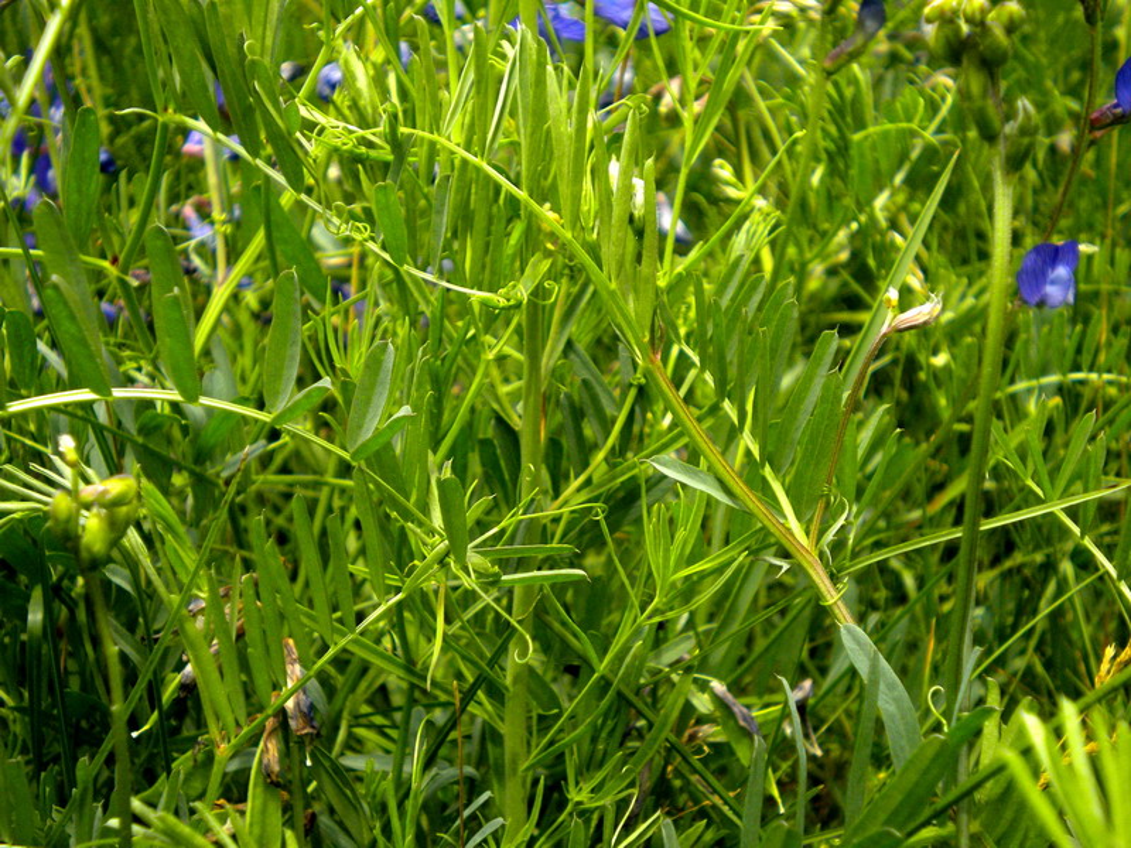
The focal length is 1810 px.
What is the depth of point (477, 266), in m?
0.287
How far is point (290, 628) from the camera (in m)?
0.261
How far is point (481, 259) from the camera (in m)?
0.286
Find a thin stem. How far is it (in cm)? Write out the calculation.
Location: (747, 492)
Edges: (645, 368), (851, 622)
Span in the image = √((851 − 645)² + (622 − 368)²) = 327 px
Actual span ≈ 4.4 cm
Distance = focal length × actual span / span in the image = 1810 × 4.4 / 327 = 24.4 cm
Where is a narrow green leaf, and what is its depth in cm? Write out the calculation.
Location: (171, 314)
Edges: (156, 225), (188, 402)
Span in the image = √((188 − 156)² + (402 − 225)²) = 180 px
Actual span ≈ 2.4 cm
Distance = focal length × actual span / span in the image = 1810 × 2.4 / 180 = 24.1 cm
